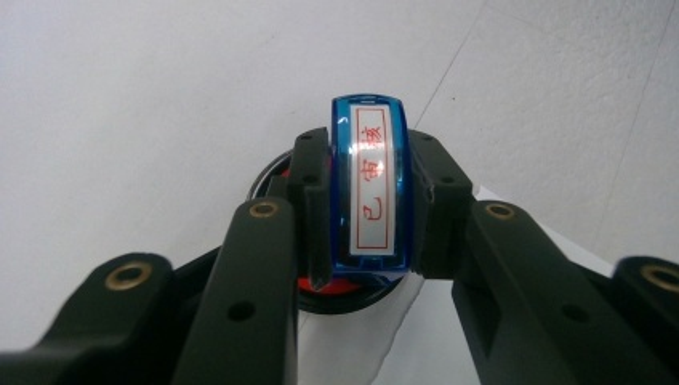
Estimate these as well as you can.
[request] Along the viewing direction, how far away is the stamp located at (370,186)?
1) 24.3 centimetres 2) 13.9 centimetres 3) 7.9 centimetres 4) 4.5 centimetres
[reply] 3
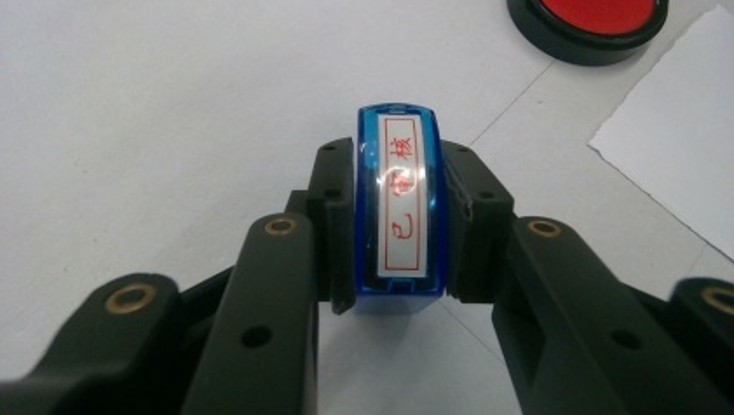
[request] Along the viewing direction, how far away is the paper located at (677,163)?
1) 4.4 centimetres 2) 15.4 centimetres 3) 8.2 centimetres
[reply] 2
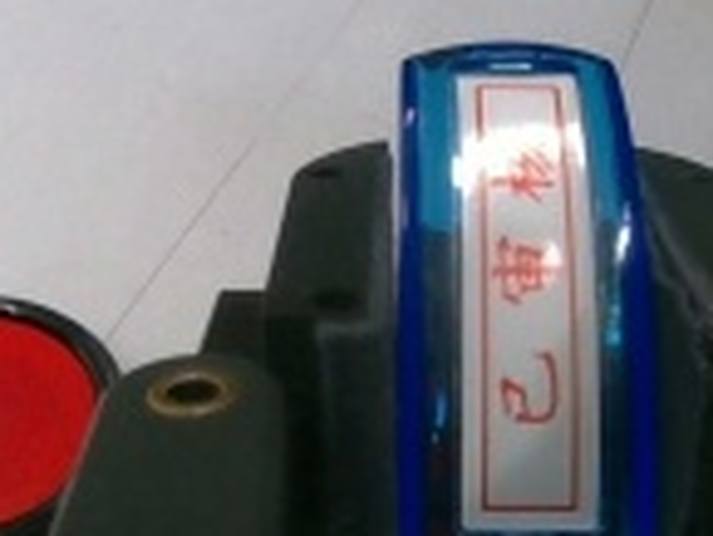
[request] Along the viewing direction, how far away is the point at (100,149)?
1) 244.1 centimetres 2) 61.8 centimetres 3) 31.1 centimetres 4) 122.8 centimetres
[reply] 3
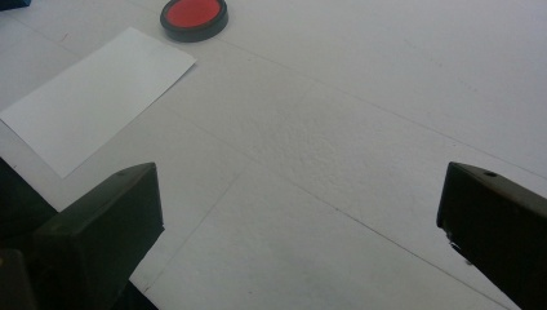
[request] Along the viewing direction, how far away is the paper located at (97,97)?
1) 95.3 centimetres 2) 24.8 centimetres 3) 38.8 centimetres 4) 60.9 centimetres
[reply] 2
